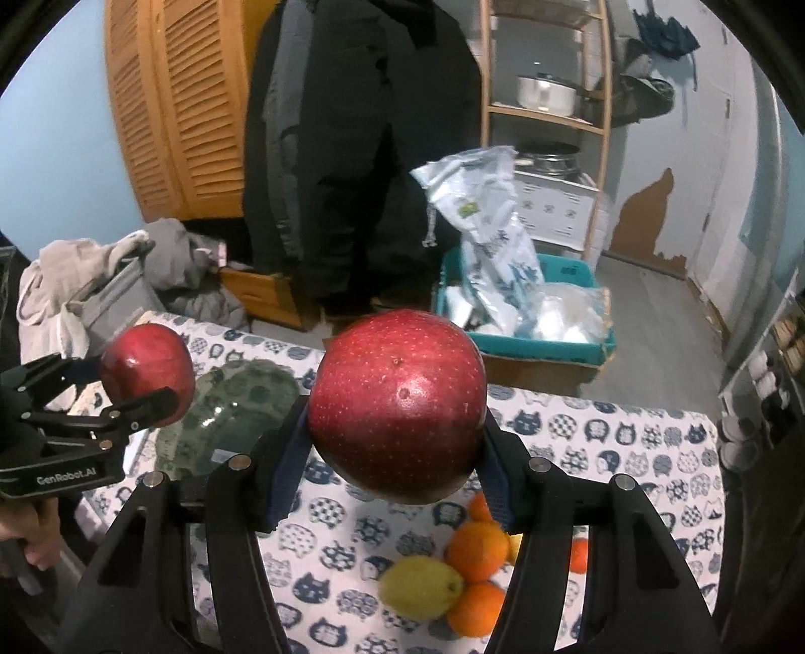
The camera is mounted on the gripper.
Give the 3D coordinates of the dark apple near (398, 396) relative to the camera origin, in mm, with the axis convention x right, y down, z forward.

(3, 20, 87)

